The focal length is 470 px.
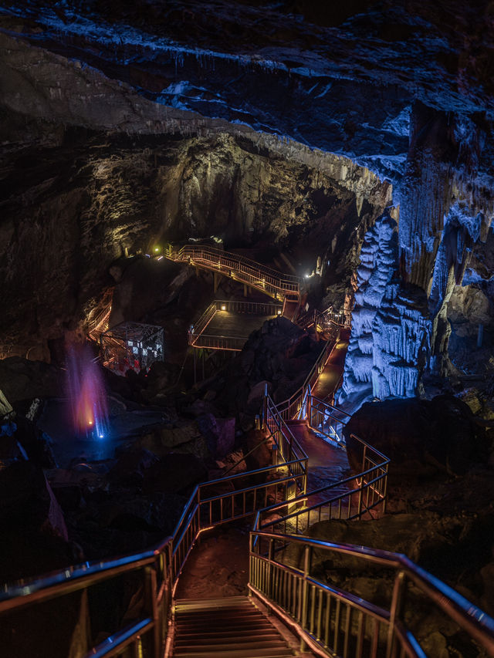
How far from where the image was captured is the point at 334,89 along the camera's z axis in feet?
32.1

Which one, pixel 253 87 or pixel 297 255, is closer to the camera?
pixel 253 87

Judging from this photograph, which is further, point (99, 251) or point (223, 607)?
point (99, 251)

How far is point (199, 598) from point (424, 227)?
8534 mm

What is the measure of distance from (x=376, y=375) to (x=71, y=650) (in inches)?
408

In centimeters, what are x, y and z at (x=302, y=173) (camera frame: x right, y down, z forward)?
(291, -808, 2452)

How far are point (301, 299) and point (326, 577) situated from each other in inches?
750

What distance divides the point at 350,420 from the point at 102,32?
750 centimetres

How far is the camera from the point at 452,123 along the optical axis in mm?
9125

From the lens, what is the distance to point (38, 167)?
50.8ft

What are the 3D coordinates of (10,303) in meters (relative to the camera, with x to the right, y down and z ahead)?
(-9.20, -0.99, 18.31)

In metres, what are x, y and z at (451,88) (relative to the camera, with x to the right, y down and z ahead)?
(3.21, -3.78, 7.40)

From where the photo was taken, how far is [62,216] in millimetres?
18562

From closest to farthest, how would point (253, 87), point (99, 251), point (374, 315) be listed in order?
point (253, 87)
point (374, 315)
point (99, 251)

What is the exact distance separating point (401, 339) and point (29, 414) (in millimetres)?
10459

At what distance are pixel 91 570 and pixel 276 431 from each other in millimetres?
8268

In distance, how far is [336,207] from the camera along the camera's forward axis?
2561cm

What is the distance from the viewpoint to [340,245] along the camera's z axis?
2492cm

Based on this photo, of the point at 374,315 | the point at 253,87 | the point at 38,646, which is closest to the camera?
the point at 38,646

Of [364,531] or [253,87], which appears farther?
[253,87]

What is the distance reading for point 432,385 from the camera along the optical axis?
12688mm

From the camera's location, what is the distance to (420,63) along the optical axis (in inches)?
265

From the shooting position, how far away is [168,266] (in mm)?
23922
